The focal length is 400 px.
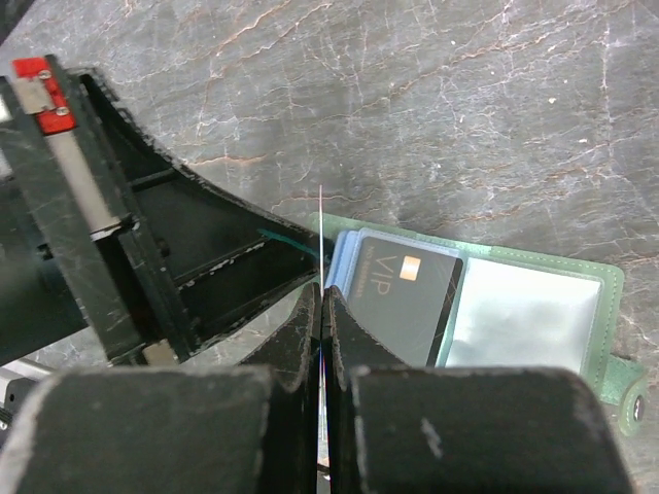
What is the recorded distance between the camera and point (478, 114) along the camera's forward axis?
218 mm

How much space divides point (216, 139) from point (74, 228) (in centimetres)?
18.7

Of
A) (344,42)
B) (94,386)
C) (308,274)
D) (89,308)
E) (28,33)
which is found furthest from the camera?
(28,33)

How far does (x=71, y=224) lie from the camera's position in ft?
0.362

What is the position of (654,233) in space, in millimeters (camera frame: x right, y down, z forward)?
(151, -7, 185)

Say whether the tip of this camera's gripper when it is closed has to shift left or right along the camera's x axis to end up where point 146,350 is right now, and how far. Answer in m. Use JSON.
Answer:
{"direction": "left", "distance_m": 0.050}

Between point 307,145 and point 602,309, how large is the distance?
0.184 metres

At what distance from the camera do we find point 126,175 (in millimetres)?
136

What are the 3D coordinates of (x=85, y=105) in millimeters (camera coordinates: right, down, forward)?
(-72, -43, 120)

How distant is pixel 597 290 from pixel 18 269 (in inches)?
9.11

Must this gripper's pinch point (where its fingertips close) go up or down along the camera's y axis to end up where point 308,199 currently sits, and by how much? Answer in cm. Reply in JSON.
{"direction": "up", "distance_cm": 4.9}

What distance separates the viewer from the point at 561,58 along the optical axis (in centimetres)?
20.4

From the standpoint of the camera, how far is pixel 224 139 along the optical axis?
0.281 meters

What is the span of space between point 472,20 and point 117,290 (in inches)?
8.83

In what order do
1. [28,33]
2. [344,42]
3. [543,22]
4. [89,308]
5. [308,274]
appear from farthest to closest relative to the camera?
[28,33] → [344,42] → [543,22] → [308,274] → [89,308]

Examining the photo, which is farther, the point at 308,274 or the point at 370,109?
the point at 370,109

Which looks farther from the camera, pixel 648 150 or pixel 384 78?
pixel 384 78

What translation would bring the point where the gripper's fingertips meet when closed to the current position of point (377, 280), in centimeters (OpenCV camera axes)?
(2.5, -0.3, 3.7)

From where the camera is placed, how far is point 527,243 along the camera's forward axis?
0.205m

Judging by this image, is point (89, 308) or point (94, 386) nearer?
point (94, 386)

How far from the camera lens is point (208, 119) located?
0.287 metres

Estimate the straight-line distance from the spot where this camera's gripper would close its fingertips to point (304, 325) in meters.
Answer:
0.044

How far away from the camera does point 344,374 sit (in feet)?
0.240

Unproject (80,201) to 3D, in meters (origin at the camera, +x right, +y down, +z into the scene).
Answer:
(-0.070, -0.013, 0.114)

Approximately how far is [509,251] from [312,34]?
18.2 cm

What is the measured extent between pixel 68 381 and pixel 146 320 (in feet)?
0.342

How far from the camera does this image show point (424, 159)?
0.227 metres
